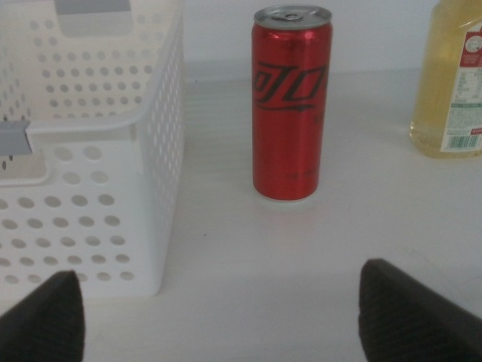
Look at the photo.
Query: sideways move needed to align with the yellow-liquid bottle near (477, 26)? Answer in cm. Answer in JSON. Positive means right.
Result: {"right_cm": 19.4}
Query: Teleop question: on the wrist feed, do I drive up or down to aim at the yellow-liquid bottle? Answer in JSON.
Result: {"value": "up"}
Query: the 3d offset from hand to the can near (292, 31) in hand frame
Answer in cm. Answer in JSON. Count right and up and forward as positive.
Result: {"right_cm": 4.8, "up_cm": 5.7, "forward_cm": 20.4}
